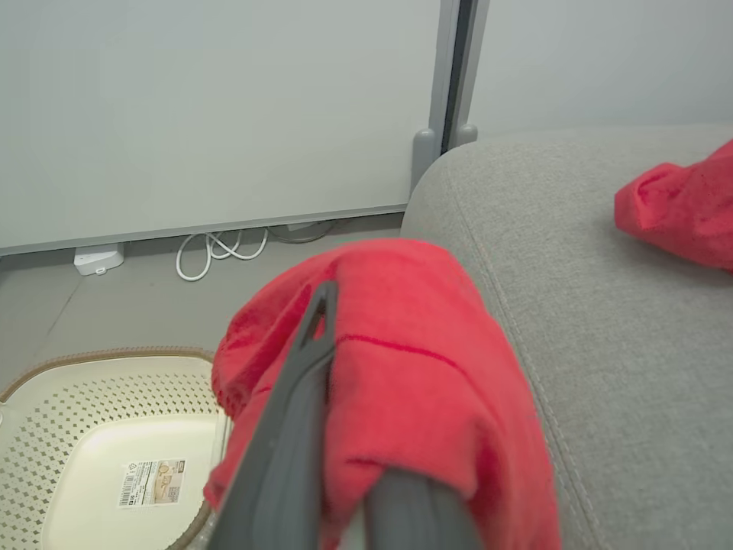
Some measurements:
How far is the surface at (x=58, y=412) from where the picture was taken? I'd estimate 47.0 cm.
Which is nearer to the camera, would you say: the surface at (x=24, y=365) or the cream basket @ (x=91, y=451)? The cream basket @ (x=91, y=451), it seems.
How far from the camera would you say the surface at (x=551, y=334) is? Depth: 23.5 cm.
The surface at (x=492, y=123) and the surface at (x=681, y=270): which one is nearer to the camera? The surface at (x=681, y=270) is closer.
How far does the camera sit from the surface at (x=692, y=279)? The depth is 23.7 cm.
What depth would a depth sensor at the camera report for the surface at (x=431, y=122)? Somewhere near 66.7 cm.
